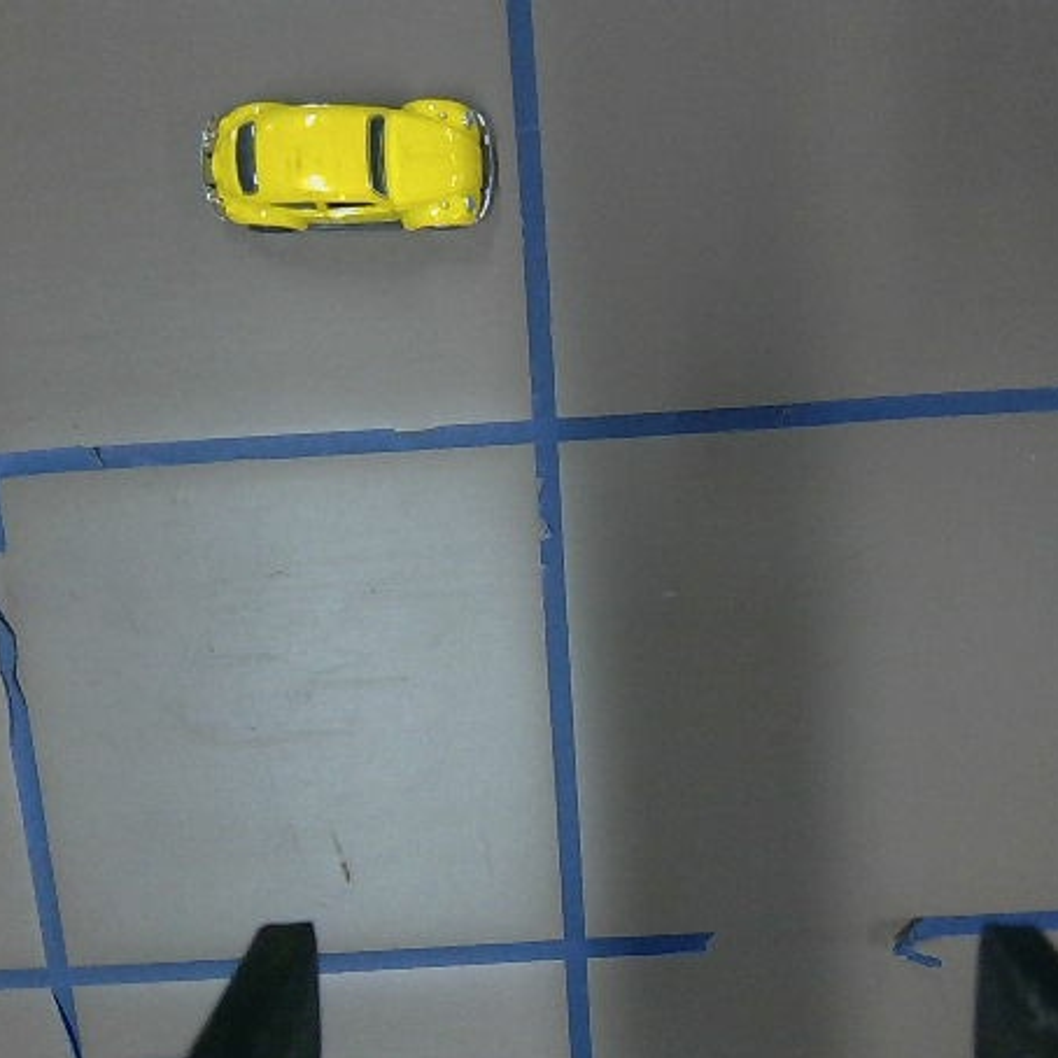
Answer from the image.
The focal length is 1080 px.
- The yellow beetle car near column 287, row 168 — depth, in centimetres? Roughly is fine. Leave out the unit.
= 41
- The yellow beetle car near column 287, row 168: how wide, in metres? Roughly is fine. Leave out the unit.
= 0.04
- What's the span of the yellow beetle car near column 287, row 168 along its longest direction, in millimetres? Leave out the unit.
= 115
